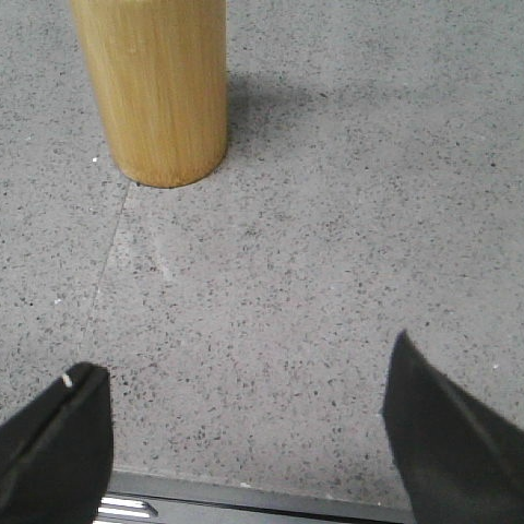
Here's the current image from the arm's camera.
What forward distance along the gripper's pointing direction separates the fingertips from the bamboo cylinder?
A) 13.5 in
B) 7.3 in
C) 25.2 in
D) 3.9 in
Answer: B
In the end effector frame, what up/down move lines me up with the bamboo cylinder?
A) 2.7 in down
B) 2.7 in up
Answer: B
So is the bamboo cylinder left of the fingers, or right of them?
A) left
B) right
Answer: A
